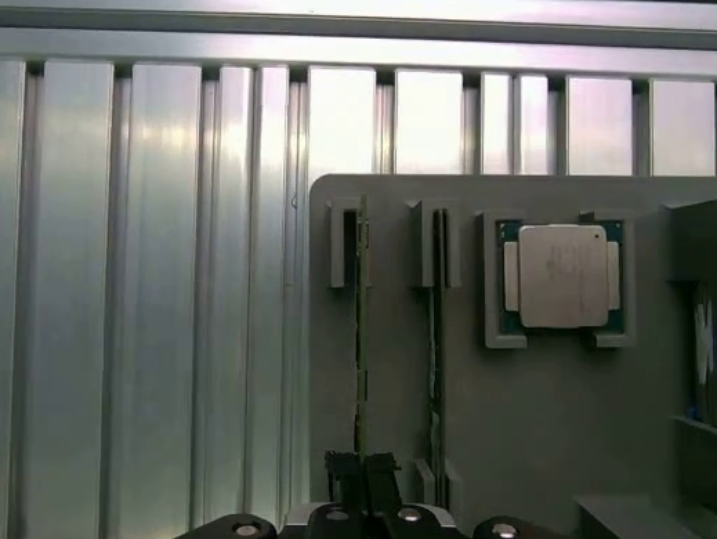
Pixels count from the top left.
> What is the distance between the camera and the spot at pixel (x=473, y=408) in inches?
9.3 inches
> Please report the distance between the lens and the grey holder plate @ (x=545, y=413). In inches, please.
9.4 inches
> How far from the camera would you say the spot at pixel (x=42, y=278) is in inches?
9.2 inches
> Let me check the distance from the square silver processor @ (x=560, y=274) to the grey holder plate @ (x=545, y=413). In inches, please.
2.4 inches
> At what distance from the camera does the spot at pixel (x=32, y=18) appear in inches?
9.4 inches
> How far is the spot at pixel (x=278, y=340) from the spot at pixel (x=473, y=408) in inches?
3.5 inches
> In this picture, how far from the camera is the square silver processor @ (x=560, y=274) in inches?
9.0 inches
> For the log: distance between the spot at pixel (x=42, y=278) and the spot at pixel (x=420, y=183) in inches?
6.8 inches
